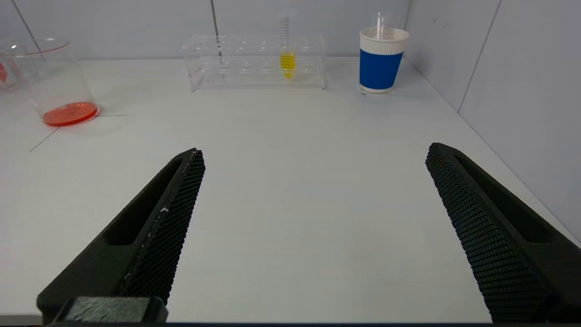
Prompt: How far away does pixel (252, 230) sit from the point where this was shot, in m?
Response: 0.272

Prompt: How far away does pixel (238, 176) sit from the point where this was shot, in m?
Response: 0.333

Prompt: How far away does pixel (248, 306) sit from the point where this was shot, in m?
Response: 0.216

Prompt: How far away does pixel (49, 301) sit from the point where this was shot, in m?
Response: 0.063

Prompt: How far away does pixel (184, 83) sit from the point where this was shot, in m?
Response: 0.548

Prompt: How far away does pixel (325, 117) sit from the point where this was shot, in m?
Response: 0.439

